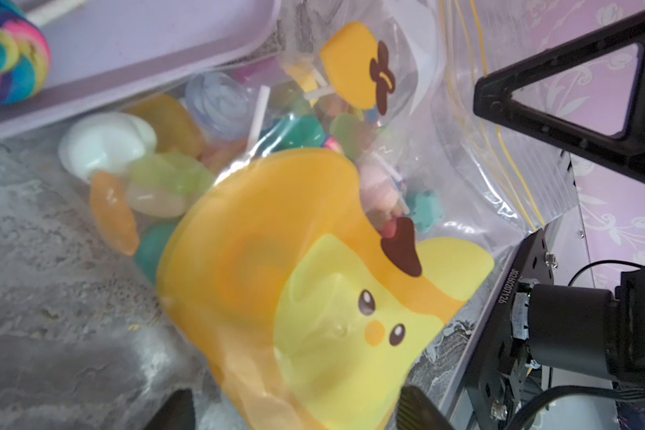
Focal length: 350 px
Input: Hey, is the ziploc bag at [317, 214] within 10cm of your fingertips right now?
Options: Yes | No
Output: Yes
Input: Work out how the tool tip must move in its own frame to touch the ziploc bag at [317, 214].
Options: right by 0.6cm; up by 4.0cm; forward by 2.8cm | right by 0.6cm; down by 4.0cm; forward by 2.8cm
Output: right by 0.6cm; up by 4.0cm; forward by 2.8cm
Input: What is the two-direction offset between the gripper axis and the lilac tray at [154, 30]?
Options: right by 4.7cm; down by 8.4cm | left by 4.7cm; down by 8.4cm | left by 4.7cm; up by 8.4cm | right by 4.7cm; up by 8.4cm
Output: left by 4.7cm; up by 8.4cm
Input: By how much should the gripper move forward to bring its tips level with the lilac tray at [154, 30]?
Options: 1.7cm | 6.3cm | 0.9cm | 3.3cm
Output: 6.3cm
